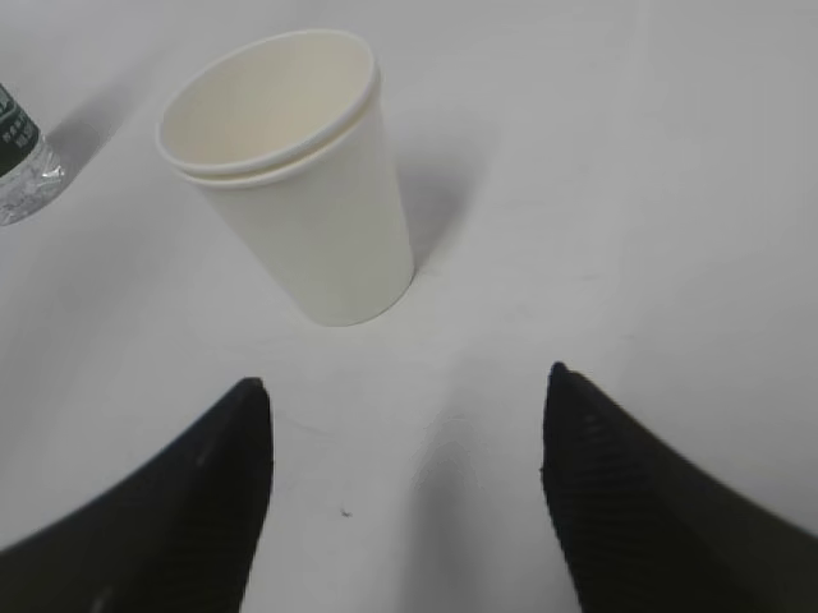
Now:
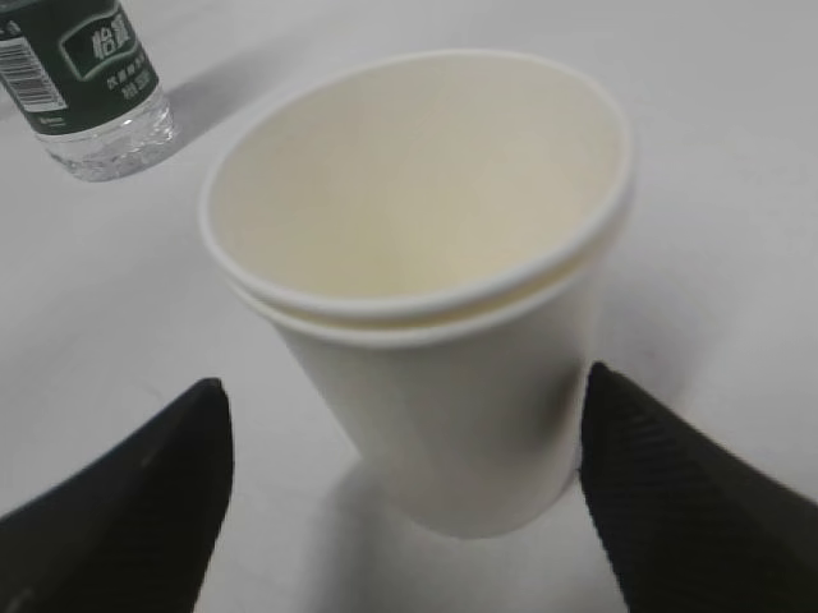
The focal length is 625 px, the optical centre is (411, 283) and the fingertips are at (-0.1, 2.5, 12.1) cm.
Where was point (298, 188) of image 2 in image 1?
[209, 125]
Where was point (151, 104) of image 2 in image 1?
[39, 149]
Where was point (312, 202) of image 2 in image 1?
[220, 132]
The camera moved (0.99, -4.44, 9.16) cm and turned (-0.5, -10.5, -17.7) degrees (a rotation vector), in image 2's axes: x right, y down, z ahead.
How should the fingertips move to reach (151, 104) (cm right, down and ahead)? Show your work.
In image 1: (39, 149)
Lens distortion: small
With the camera's turn undone = (39, 149) rotated by (0.5, 10.5, 17.7) degrees = (231, 72)
Disparity in x = 231 - 151 = 80 px
Pixels from centre = 231 - 411 = -180 px
Depth = (focal length * move right - pixels from centre * move ahead) / disparity = (625 * 0.99 - (-180) * 9.16) / 80 = (618.75 - (-1648.8)) / 80 = 2267.55 / 80 = 28.3 cm
Right of the camera = (x - centre x) * depth / focal length = (151 - 411) * 28.3 / 625 = -11.8 cm
Down from the camera = (y - centre y) * depth / focal length = (104 - 283) * 28.3 / 625 = -8.1 cm
Offset = (right, down, depth) - fingertips = (-11.8, -8.1, 28.3) - (-0.1, 2.5, 12.1) = (-11.7, -10.6, 16.2) cm
Between the fingers? no
